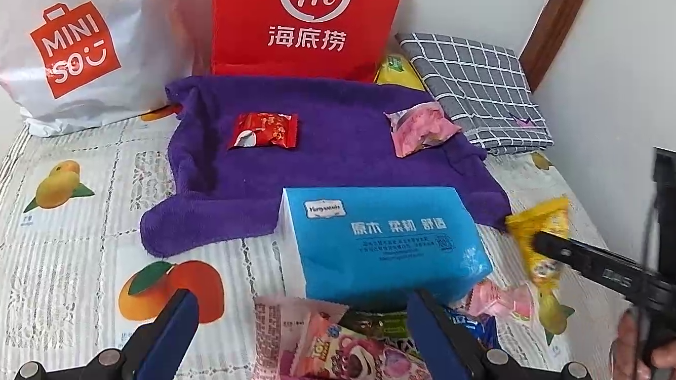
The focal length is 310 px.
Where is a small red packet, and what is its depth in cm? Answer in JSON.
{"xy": [256, 129], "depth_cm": 30.5}
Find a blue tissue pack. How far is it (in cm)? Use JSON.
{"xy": [360, 248], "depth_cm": 19.3}
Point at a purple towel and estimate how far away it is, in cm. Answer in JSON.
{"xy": [338, 125], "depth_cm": 36.9}
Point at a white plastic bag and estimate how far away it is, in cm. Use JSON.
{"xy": [76, 27], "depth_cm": 20.4}
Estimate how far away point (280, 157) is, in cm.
31.5
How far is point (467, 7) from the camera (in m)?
0.427
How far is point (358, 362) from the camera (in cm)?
15.7
